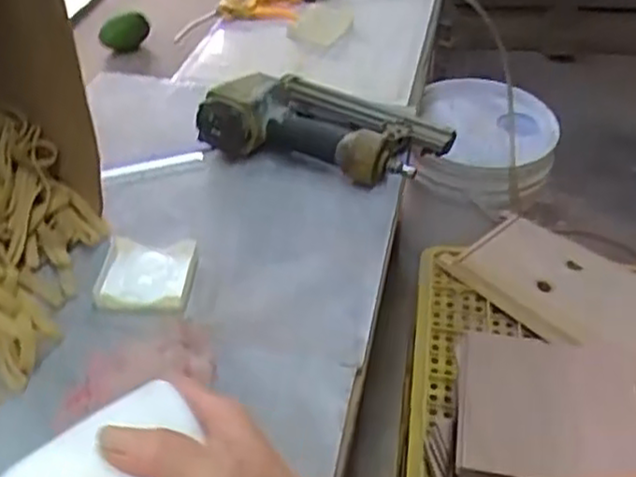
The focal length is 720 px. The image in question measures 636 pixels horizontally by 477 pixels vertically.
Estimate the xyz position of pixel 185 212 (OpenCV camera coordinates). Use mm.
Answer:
(-124, -24, 673)

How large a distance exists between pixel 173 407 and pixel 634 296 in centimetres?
91.1

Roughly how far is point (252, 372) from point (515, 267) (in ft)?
2.27

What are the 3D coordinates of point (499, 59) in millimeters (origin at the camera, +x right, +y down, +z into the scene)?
(570, -561, 2236)

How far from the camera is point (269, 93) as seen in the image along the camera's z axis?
737 mm

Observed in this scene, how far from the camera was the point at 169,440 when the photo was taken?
338mm

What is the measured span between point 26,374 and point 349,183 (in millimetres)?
339

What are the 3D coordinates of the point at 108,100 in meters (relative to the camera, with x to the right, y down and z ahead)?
(-0.252, -0.167, 0.867)

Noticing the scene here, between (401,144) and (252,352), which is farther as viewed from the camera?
(401,144)

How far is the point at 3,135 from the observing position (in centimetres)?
62.5

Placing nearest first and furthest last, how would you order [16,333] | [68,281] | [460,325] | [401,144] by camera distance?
[16,333] → [68,281] → [401,144] → [460,325]

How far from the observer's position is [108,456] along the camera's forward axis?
33.2cm

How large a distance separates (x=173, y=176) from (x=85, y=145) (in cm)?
12.4

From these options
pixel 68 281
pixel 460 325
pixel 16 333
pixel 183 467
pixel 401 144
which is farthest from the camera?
pixel 460 325

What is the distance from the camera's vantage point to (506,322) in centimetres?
108.1

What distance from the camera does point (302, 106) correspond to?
77.1cm

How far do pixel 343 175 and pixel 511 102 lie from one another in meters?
0.80

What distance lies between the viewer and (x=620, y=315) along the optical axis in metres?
1.06

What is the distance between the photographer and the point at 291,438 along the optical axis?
1.650 ft

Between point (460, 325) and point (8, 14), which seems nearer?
point (8, 14)

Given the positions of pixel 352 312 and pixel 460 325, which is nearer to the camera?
pixel 352 312

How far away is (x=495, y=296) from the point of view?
1098 mm

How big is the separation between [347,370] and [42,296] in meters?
0.26
